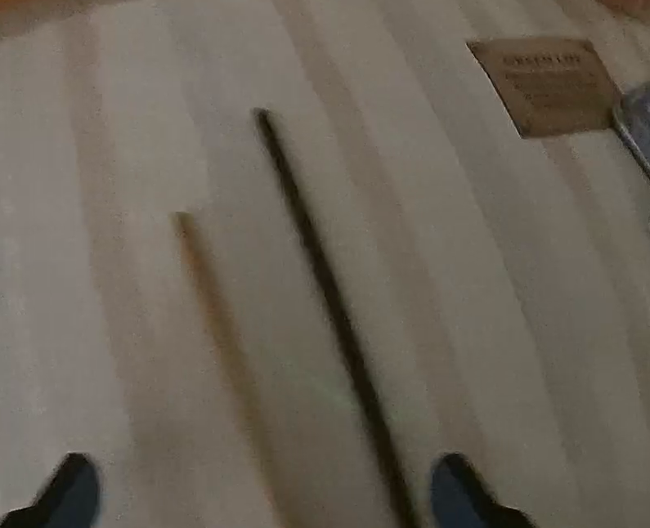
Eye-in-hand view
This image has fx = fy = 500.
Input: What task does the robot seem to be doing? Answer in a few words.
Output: Probably picking up thin sticks
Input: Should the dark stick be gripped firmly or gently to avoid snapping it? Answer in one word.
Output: Gently
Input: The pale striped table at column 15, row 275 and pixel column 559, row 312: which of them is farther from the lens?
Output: Pixel column 559, row 312 is farther.
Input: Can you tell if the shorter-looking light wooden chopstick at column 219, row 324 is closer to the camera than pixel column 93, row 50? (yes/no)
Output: Yes.
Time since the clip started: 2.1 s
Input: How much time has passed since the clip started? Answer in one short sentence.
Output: 2.1 seconds have passed since the clip started.
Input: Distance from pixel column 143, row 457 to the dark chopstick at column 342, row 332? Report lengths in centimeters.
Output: The distance is about 6.5 cm.
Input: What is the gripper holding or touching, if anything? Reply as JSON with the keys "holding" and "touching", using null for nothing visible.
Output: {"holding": null, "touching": null}
